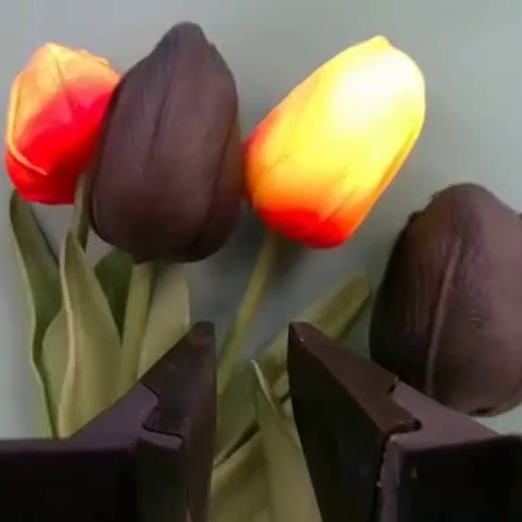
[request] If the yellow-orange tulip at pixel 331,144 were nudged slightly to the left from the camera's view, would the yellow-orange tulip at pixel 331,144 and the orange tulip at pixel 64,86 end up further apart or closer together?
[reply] Closer together
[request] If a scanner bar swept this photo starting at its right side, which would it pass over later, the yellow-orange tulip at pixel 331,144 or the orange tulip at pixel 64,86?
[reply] The orange tulip
